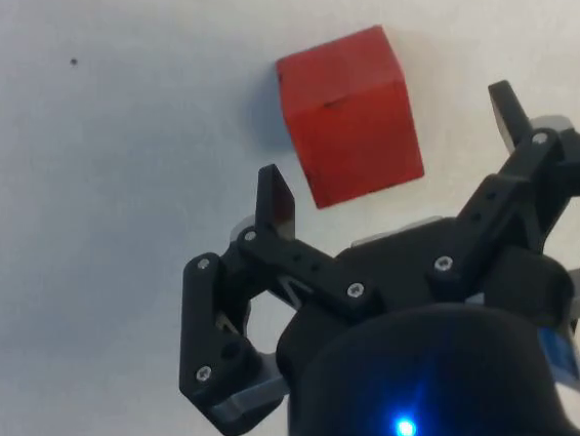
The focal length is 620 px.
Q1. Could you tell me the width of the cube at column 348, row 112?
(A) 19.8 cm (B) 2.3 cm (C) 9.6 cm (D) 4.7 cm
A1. (D) 4.7 cm

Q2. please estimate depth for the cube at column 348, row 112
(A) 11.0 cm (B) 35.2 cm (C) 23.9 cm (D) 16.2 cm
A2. (C) 23.9 cm

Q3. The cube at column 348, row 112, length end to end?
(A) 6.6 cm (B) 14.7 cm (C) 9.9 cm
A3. (A) 6.6 cm

